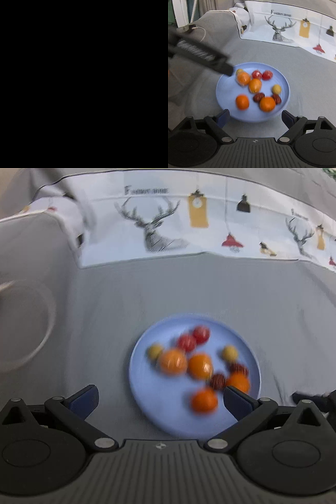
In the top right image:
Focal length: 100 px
**Question:** Would a 2 in slot accommodate the fruit at (255, 85) widthwise?
**Answer:** Yes.

**Question:** For a two-finger grasp, how wide is the round blue plate at (225, 91), in inches? Round it. Digits only.
**Answer:** 8

